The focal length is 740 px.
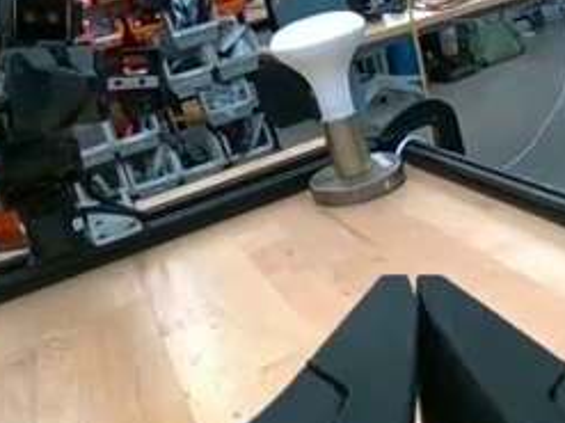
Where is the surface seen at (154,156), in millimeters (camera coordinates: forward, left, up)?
(2394, 401, 176)

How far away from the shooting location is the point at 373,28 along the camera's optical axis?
2.471 m

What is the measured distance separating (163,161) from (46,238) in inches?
65.45

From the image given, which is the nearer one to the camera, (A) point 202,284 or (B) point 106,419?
(B) point 106,419

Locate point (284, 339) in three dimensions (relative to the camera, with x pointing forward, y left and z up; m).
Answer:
(0.512, -0.003, -0.087)

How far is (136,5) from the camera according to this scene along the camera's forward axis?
2.333 m

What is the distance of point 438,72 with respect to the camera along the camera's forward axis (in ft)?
14.777

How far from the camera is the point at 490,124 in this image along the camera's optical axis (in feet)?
11.741

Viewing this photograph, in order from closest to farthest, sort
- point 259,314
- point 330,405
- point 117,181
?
point 330,405 → point 259,314 → point 117,181

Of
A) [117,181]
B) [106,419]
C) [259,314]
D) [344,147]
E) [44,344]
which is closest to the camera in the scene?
[106,419]

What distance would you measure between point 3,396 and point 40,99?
216 millimetres

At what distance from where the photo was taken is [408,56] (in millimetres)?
3544

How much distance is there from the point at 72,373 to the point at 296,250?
0.208 metres

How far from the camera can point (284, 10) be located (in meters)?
2.390

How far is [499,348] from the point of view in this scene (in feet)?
0.258

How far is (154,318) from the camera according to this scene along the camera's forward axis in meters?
0.603

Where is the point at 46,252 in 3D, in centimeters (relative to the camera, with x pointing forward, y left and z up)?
(75.0, 22.9, -4.0)

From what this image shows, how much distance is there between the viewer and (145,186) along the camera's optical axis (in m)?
2.357

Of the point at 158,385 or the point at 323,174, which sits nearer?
the point at 158,385

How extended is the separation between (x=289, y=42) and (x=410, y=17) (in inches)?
73.93

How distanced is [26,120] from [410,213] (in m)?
0.324

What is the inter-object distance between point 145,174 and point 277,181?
1.655 metres

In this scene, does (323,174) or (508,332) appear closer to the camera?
(508,332)
